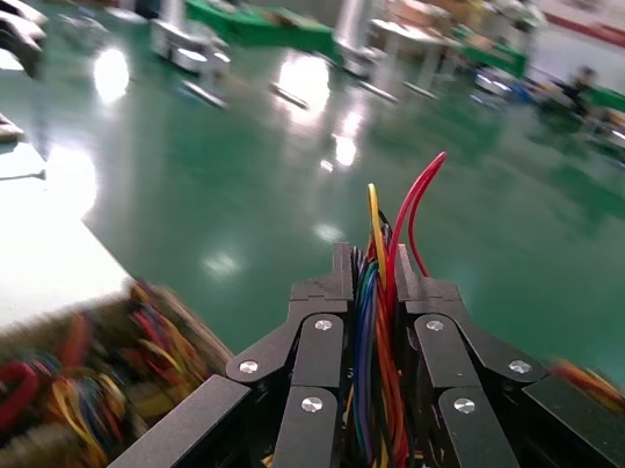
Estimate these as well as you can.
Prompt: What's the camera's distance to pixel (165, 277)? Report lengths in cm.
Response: Approx. 207.5 centimeters

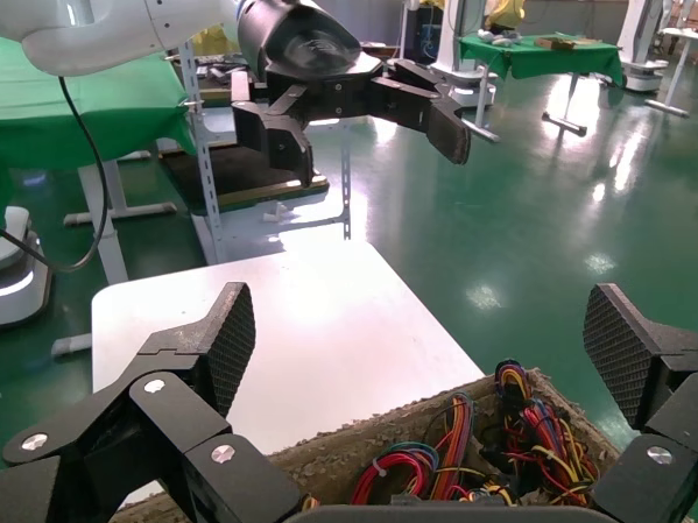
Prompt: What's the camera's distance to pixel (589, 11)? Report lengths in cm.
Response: Approx. 654.4 centimeters

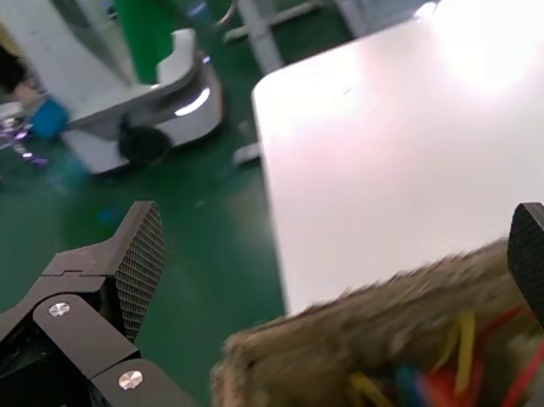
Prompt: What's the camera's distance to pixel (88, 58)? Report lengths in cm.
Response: Approx. 192.7 centimeters

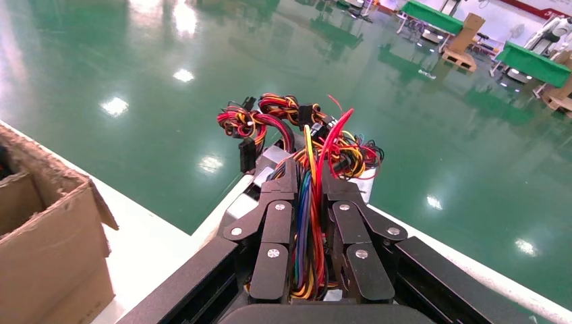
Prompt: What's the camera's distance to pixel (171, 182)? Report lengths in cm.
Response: Approx. 152.3 centimeters

